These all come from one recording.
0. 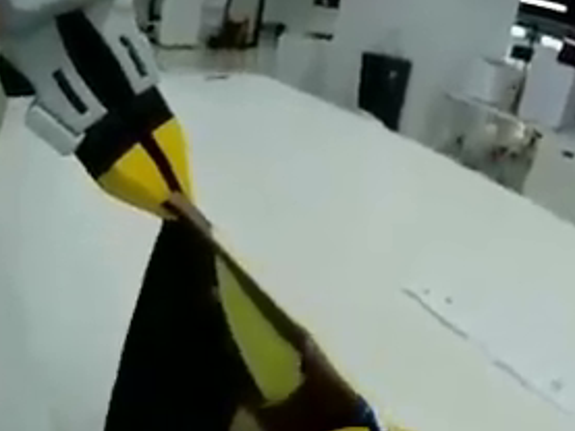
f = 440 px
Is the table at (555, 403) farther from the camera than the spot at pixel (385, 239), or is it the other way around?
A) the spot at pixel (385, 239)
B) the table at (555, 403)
A) the spot at pixel (385, 239)
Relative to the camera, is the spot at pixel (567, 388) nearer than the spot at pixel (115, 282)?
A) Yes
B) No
A) Yes
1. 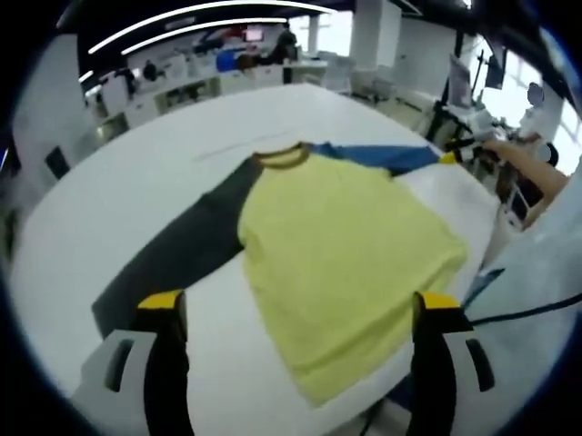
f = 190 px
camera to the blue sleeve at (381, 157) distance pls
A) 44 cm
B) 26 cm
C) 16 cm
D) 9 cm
A) 44 cm
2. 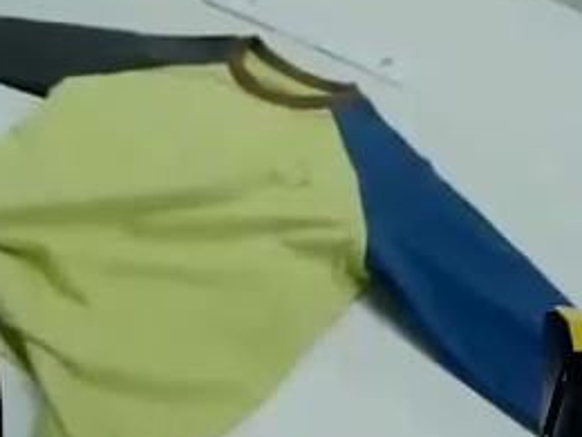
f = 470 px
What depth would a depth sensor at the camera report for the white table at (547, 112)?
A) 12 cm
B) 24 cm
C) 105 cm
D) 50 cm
D) 50 cm
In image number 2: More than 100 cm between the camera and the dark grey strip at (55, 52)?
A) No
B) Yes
A) No
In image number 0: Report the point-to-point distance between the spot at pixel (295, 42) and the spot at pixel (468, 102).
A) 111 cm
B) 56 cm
A) 111 cm
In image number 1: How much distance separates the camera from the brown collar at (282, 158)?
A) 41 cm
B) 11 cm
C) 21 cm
A) 41 cm
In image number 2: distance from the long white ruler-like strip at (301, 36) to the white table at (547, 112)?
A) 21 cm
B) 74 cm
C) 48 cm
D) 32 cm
D) 32 cm
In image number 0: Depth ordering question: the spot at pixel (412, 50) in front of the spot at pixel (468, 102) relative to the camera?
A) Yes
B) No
B) No
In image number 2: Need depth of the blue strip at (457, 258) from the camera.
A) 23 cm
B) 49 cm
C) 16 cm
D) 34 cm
D) 34 cm
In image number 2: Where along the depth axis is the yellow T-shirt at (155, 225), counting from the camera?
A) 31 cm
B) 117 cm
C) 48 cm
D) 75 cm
A) 31 cm
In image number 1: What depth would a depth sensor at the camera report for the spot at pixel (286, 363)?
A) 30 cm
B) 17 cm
B) 17 cm
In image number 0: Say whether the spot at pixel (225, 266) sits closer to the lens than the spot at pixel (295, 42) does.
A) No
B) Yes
B) Yes
